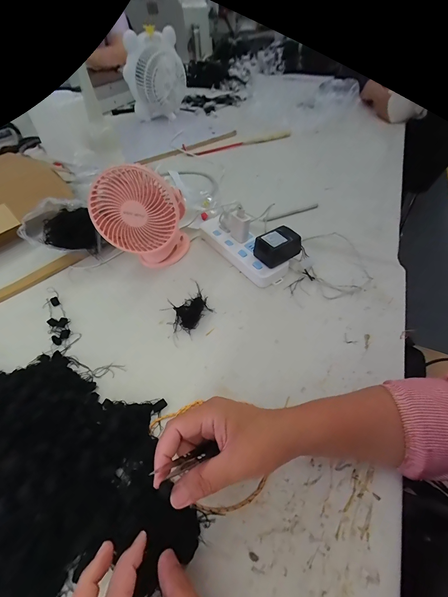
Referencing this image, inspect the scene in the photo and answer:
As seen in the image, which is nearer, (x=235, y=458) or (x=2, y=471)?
(x=235, y=458)

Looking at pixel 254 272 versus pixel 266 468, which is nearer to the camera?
pixel 266 468

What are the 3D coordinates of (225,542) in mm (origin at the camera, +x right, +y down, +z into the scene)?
(2, 240, 259)

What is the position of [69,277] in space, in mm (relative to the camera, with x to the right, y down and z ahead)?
(-306, -41, 521)

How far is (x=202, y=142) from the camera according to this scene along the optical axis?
0.966 metres

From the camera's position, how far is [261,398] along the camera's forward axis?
0.361m

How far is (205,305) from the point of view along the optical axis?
444 mm

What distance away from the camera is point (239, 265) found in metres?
0.504

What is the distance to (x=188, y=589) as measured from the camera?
7.89 inches

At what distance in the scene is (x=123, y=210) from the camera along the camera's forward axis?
1.393 ft

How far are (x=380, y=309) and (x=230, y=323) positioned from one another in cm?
25.7

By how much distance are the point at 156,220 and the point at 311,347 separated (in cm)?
31.7

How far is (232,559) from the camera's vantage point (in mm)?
251

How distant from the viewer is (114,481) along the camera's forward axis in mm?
274

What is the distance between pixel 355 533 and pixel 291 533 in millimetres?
62

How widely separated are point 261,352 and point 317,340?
0.285 ft

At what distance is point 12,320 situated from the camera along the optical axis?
0.458 m

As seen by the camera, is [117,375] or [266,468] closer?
[266,468]

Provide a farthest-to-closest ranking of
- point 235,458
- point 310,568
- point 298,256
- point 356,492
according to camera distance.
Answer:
point 298,256 → point 356,492 → point 310,568 → point 235,458

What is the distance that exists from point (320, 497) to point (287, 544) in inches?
2.13

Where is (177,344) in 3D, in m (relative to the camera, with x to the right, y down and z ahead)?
(-0.072, 0.072, 0.413)

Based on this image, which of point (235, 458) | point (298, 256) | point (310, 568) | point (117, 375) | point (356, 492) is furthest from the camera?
point (298, 256)

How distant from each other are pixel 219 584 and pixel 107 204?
485mm
